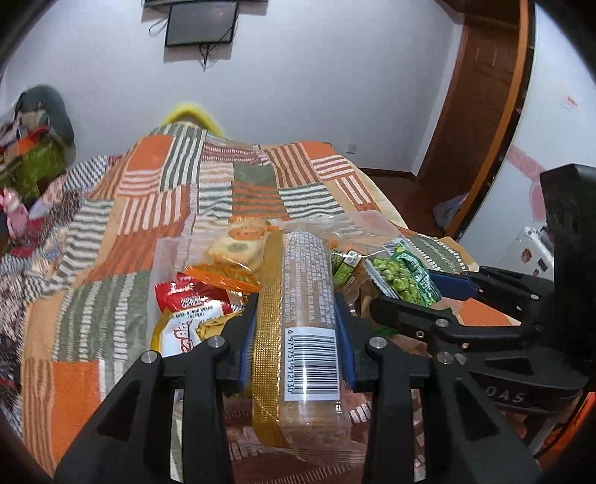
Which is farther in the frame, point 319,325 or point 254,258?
point 254,258

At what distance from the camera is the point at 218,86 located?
3.614ft

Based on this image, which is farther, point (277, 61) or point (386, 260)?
point (277, 61)

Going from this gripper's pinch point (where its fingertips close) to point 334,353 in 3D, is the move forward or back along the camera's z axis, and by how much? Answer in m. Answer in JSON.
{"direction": "back", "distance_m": 0.047}

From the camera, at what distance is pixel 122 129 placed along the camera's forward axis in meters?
0.999

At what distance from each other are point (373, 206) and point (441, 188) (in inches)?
68.53

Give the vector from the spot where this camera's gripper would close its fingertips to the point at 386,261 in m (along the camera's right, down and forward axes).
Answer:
(0.054, -0.022, 0.003)

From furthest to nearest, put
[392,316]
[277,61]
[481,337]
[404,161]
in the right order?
[404,161], [277,61], [392,316], [481,337]

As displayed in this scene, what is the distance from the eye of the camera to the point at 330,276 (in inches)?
4.68

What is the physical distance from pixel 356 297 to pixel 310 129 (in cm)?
159.9

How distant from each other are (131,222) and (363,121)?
1753 millimetres

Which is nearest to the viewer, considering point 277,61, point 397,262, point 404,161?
point 397,262

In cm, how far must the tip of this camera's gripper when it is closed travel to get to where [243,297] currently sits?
4.3

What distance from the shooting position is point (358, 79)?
4.366 feet

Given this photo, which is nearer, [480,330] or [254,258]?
[480,330]

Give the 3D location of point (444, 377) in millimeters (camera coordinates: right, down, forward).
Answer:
(48, 46, 55)

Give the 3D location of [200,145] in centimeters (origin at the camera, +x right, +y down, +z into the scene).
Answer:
(-30.6, -30.0, 62.4)

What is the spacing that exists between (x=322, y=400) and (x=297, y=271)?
61mm

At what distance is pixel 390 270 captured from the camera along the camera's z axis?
0.420ft

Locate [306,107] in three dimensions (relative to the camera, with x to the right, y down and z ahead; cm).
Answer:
(5.1, -92.9, 139.6)

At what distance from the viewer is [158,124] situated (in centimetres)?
110.3

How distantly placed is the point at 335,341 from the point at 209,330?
0.078 meters

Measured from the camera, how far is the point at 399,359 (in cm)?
6.6

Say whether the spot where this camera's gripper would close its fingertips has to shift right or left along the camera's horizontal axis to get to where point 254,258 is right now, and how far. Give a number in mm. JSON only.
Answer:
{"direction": "left", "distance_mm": 31}

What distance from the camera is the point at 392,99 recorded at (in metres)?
1.509

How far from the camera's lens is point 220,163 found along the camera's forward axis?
53.6 centimetres

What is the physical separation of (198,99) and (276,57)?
55.4cm
